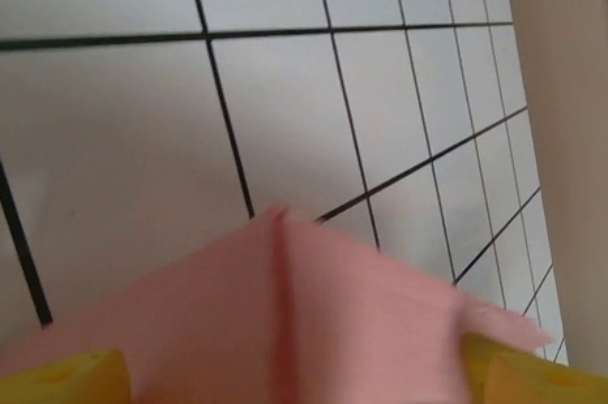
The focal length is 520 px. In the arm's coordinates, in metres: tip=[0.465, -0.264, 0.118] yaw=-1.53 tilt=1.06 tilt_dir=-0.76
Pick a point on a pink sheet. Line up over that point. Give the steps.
Pink sheet: at (282, 330)
Where the gripper would land: (306, 377)
Offset right in the image ≈ -0.006 m
Offset up in the image ≈ 0.009 m
Image right, in the arm's axes = (cos(yaw), sin(yaw)) = (cos(-1.53), sin(-1.53)) = (0.041, -0.999)
Image up, in the arm's axes = (-sin(yaw), cos(yaw)) = (0.999, 0.041)
Move = offset right × image right + offset up × image up = -0.006 × (0.041, -0.999) + 0.009 × (0.999, 0.041) = (0.009, 0.006) m
Target = tip + move = (0.465, -0.264) + (0.009, 0.006) = (0.474, -0.258) m
Distance to move = √(0.009² + 0.006²) = 0.011 m
Already lined up (within 0.02 m)? 0.011 < 0.02, so yes
